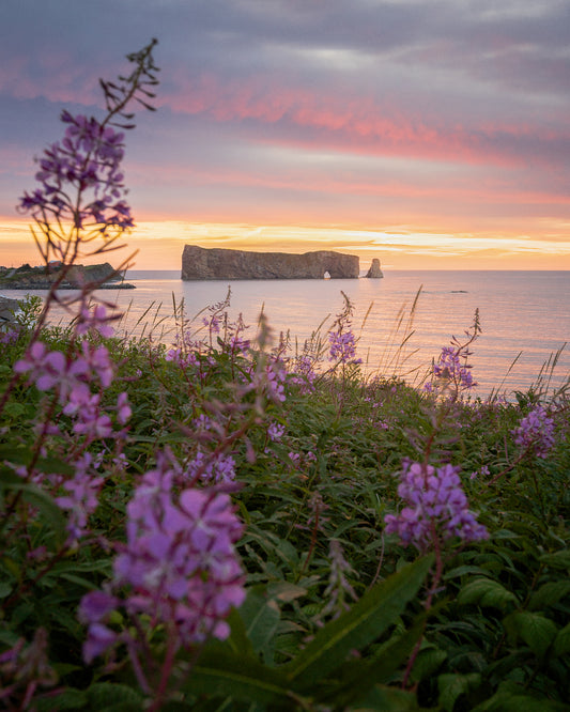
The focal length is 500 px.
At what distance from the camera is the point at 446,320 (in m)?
41.5

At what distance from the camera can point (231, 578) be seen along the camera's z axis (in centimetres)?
79

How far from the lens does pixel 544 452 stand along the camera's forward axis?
136 inches

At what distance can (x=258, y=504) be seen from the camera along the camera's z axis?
2973mm

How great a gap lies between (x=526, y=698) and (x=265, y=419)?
1804 mm

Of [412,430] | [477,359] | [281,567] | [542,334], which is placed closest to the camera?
[412,430]

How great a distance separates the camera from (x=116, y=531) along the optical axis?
2199mm

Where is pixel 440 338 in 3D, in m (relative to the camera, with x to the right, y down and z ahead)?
(9.38, -1.07, 30.14)

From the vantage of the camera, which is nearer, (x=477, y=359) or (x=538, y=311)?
(x=477, y=359)

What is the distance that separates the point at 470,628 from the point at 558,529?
23.6 inches

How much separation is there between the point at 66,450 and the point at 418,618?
1.80 metres

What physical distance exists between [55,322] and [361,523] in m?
11.3

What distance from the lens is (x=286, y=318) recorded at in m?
39.8

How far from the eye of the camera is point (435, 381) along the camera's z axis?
19.5ft

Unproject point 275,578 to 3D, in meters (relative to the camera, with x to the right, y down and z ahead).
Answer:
(-0.04, 0.89, 1.98)

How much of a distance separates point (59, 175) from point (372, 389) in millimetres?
6483

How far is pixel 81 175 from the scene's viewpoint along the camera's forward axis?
1.32m

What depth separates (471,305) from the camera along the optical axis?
58.7 metres

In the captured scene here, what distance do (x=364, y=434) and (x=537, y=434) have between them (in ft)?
5.11

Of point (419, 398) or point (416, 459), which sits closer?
point (416, 459)

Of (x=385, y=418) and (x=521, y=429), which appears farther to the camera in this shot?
(x=385, y=418)

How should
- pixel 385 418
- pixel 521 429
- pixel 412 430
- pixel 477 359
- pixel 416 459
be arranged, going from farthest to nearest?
pixel 477 359 > pixel 385 418 > pixel 521 429 > pixel 416 459 > pixel 412 430

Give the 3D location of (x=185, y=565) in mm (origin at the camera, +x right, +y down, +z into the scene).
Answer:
(-151, 316, 754)
